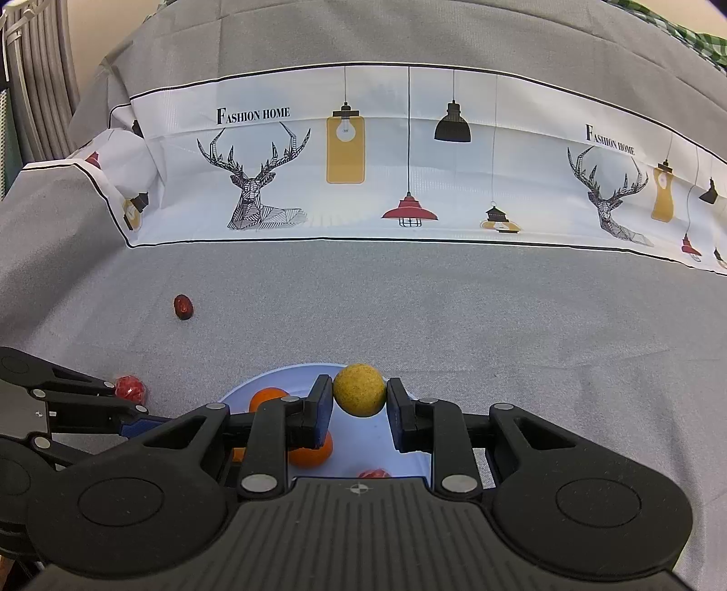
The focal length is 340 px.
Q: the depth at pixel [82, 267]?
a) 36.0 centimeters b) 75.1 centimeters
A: a
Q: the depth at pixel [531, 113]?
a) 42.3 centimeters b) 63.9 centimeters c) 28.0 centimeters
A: a
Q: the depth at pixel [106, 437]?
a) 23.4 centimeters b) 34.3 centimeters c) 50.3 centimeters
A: a
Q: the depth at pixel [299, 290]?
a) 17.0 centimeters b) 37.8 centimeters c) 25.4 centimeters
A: b
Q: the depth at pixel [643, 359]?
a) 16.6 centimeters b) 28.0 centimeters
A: b
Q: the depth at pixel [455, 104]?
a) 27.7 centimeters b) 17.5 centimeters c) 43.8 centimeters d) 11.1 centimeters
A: c
